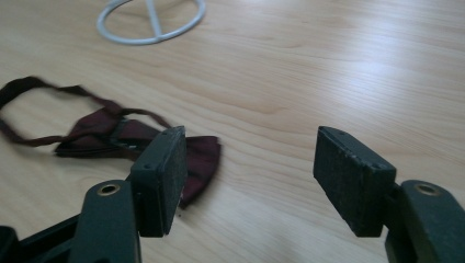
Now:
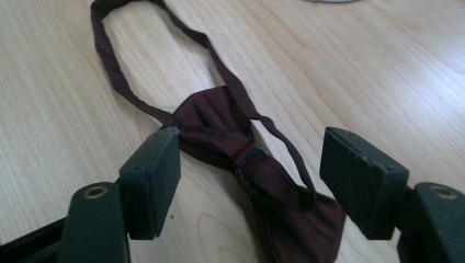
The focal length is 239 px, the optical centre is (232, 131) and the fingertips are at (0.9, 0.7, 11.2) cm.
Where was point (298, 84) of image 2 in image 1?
[163, 88]
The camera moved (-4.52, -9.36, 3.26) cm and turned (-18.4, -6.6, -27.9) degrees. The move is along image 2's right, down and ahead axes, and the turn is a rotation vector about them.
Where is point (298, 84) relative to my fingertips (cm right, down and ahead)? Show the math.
Same point in image 1: (163, 88)
Lens distortion: small
Corrected for the turn = (163, 88) rotated by (18.4, 6.6, 27.9) degrees = (235, -20)
Disparity in y = -20 - 84 = -104 px
Pixels from centre = -20 - 131 = -151 px
Depth = (focal length × move down - pixels from centre × move ahead) / disparity = (239 × (-9.36) - (-151) × 3.26) / (-104) = (-2237.04 - (-492.26)) / (-104) = -1744.78 / (-104) = 16.8 cm
Right of the camera = (x - centre x) × depth / focal length = (298 - 232) × 16.8 / 239 = 4.6 cm
Down from the camera = (y - centre y) × depth / focal length = (84 - 131) × 16.8 / 239 = -3.3 cm
From the fingertips = (right, down, depth) - fingertips = (4.6, -3.3, 16.8) - (0.9, 0.7, 11.2) = (3.7, -4.0, 5.6) cm
Between the fingers? no
